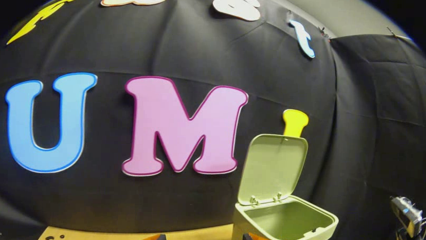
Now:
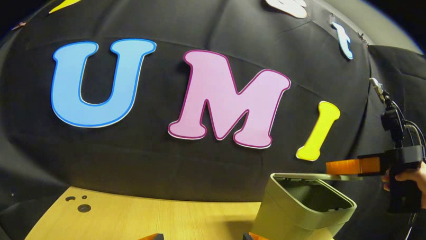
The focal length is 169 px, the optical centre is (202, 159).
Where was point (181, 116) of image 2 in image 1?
[133, 153]
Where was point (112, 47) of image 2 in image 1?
[55, 85]
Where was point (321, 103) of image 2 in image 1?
[285, 111]
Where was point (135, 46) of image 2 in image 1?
[76, 82]
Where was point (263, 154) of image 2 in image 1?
[230, 178]
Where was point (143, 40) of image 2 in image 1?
[83, 73]
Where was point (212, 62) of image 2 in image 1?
[157, 89]
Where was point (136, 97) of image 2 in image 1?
[85, 137]
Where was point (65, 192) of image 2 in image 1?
[44, 232]
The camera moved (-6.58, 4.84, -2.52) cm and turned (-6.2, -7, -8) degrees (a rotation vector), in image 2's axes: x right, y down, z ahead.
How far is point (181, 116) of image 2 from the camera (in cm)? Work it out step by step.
Same point in image 1: (133, 153)
Lens distortion: too large to triangulate
Estimated depth ≈ 47.4 cm
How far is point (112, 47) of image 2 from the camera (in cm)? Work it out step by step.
Same point in image 1: (55, 85)
Lens distortion: too large to triangulate
Estimated depth ≈ 31.0 cm
